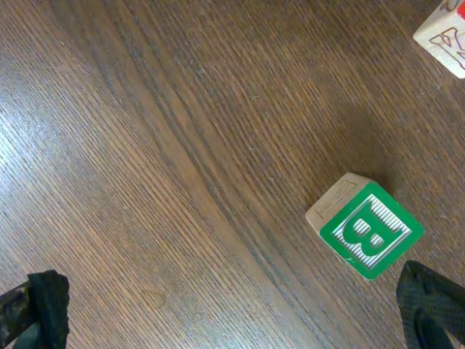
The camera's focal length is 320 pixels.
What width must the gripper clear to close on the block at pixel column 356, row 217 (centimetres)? Roughly 4.0 centimetres.
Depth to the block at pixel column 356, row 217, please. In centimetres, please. Roughly 12.6 centimetres.
